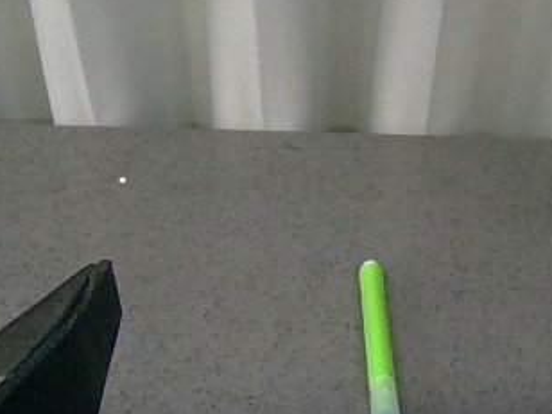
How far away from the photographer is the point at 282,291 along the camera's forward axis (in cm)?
48.5

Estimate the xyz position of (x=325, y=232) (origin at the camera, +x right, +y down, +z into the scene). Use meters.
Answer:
(0.037, 0.018, 0.536)

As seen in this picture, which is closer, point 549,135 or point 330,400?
point 330,400

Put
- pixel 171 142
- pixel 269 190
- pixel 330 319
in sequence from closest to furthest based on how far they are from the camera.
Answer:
pixel 330 319 → pixel 269 190 → pixel 171 142

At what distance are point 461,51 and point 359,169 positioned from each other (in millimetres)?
136

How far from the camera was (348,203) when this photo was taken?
56.3cm

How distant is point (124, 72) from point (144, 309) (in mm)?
259

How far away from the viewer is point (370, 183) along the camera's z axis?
0.586 m

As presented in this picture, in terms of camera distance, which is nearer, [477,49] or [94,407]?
[94,407]

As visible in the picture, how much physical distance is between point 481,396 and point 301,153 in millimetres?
282

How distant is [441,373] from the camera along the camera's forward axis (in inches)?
16.81

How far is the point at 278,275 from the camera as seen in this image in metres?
0.499

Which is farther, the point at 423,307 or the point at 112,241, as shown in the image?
the point at 112,241

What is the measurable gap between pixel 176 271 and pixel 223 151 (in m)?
0.158

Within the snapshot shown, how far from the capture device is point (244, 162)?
615 millimetres

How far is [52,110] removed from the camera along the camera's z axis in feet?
2.178

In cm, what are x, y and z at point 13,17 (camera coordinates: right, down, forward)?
(-23.3, -17.0, 64.3)

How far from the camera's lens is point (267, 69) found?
24.09 inches

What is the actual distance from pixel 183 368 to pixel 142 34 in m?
0.329

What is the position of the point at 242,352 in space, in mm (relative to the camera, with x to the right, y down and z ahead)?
(-19, 87, 443)

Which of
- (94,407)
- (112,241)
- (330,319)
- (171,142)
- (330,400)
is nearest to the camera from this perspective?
(94,407)

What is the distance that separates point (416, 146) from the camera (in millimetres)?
633
